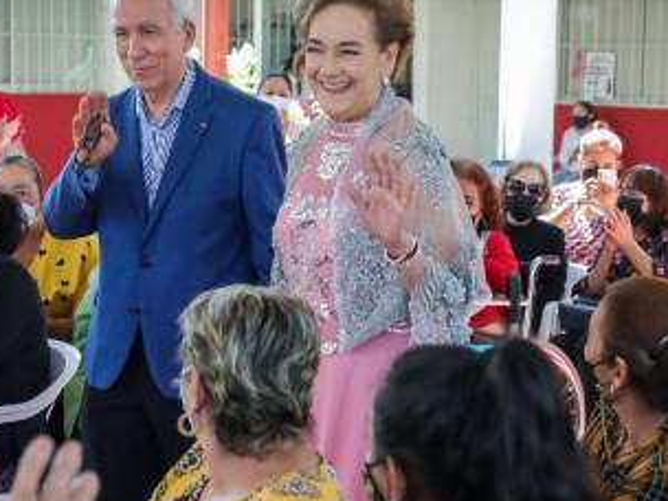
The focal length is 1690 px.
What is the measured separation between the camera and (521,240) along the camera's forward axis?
279 inches

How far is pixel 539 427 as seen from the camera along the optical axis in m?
2.32

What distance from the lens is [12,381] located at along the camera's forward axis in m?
4.56

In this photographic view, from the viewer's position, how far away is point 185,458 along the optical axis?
3026mm

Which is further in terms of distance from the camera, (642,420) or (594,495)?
(642,420)

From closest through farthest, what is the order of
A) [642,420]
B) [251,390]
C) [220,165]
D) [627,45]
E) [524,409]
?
[524,409] < [251,390] < [642,420] < [220,165] < [627,45]

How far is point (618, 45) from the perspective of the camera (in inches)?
858

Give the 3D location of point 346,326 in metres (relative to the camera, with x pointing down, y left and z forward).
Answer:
(0.16, -0.03, 3.65)

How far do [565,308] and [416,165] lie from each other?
3.09 meters

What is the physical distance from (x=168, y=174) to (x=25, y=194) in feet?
8.04

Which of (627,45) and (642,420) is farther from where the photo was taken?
(627,45)

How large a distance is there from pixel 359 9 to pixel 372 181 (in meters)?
0.38

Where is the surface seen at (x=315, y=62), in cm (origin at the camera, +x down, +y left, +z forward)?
(-41, 4, 368)

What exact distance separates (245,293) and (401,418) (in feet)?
1.82

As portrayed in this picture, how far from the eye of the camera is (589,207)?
745 centimetres

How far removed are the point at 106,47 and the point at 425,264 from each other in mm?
17542

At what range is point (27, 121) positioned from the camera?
19128 millimetres

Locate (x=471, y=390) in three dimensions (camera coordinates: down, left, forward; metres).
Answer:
(0.19, -0.19, 2.35)

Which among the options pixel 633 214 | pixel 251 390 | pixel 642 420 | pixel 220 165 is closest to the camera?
pixel 251 390

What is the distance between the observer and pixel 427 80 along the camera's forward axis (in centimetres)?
2310

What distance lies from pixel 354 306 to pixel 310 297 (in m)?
0.12

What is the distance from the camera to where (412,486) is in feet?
7.76

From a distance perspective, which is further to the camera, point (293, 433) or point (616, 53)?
point (616, 53)
